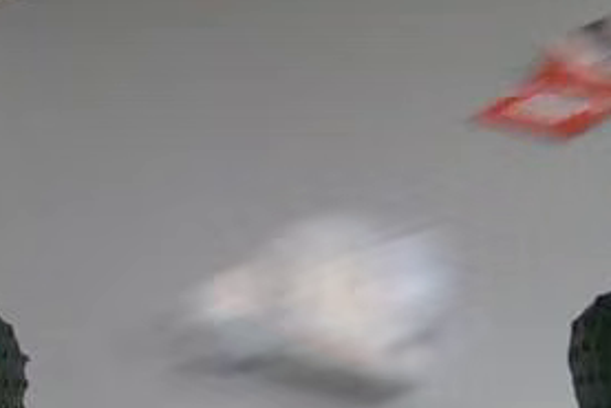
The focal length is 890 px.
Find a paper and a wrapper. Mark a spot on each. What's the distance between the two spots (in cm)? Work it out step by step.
Paper: at (325, 298), depth ≈ 24.3 cm
Wrapper: at (590, 80), depth ≈ 44.0 cm
Difference across the image ≈ 18.8 cm
Depth difference = 44.0 - 24.3 = 19.7 cm
Total distance = √(difference across the image² + depth difference²) = √(18.8² + 19.7²) = 27.2 cm
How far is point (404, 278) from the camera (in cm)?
25.4
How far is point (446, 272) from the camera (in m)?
0.298
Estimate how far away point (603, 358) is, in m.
0.096
